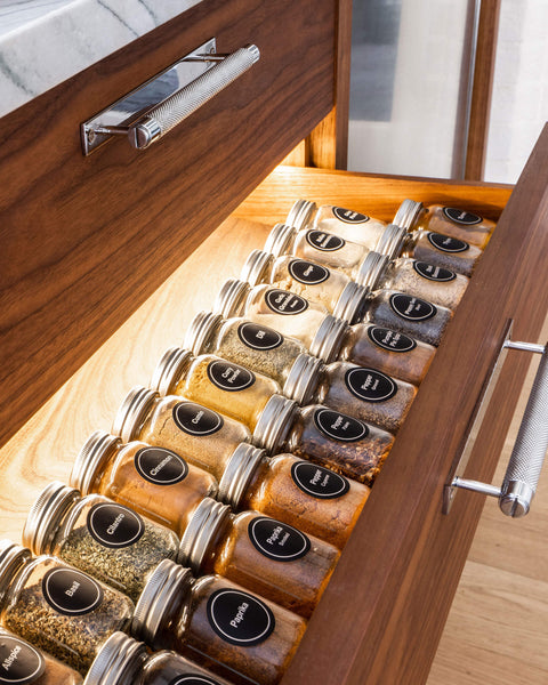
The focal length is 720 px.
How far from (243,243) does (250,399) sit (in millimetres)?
451

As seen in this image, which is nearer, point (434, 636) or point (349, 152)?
point (434, 636)

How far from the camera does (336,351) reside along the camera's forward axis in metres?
0.88

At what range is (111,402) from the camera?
0.91 m

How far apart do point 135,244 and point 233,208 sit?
0.71ft

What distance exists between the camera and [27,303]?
538mm

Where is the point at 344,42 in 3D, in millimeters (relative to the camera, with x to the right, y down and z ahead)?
(101, -433, 1046)

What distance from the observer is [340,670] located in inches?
16.2

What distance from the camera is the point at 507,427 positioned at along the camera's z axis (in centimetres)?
106

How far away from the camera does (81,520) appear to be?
668 millimetres

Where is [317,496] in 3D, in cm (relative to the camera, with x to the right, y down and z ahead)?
(4, 15, 69)

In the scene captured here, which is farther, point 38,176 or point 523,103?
point 523,103

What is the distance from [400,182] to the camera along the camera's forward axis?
1104mm

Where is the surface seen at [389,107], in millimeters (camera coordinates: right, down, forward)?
(228, -461, 1423)

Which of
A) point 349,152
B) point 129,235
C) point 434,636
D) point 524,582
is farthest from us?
point 349,152

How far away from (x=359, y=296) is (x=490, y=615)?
433 mm

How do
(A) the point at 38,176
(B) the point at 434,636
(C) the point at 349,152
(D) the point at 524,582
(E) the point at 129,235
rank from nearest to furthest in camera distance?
(A) the point at 38,176
(E) the point at 129,235
(B) the point at 434,636
(D) the point at 524,582
(C) the point at 349,152

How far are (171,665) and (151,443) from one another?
25cm

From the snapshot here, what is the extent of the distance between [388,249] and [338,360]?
214mm

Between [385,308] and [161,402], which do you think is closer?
[161,402]

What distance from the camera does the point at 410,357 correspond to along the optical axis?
0.86m

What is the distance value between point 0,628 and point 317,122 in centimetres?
78

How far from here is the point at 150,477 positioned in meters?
0.70
